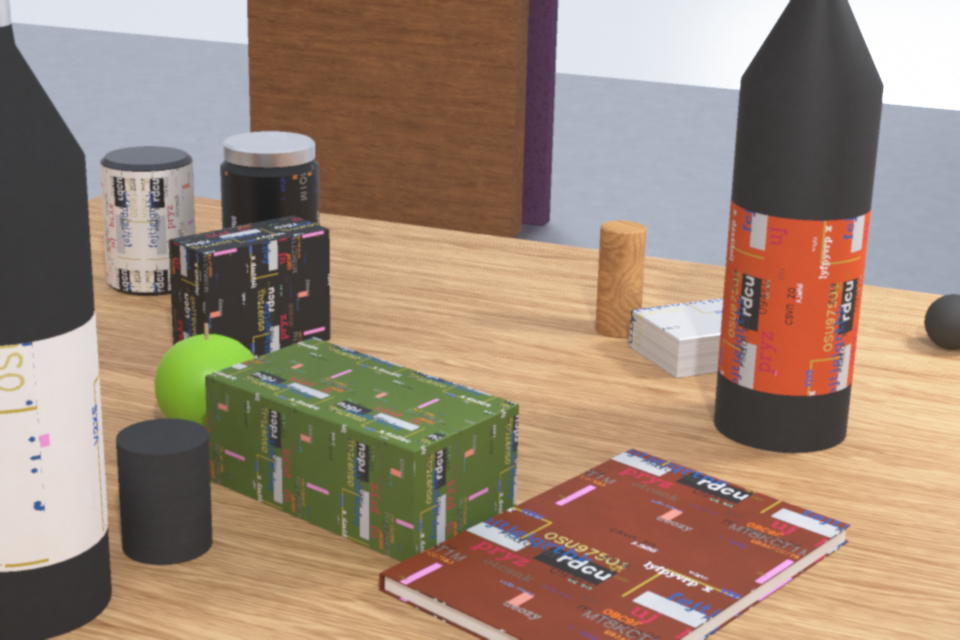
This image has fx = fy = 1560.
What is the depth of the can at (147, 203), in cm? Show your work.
Real span ≈ 12.3 cm
Edges: (145, 146), (152, 295)
Span in pixels = √((152 - 145)² + (295 - 146)²) = 149 px
Depth = focal length × real span / span in pixels = 1560 × 12.3 / 149 = 128.8 cm
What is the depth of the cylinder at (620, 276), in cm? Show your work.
Real span ≈ 8.9 cm
Edges: (617, 337), (623, 221)
Span in pixels = √((623 - 617)² + (337 - 221)²) = 116 px
Depth = focal length × real span / span in pixels = 1560 × 8.9 / 116 = 119.7 cm
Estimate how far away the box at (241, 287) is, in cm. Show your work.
Real span ≈ 11.7 cm
Edges: (171, 291), (329, 284)
Span in pixels = √((329 - 171)² + (291 - 284)²) = 158 px
Depth = focal length × real span / span in pixels = 1560 × 11.7 / 158 = 115.5 cm
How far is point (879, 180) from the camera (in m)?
4.365
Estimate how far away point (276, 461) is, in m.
0.897
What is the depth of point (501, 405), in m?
0.885
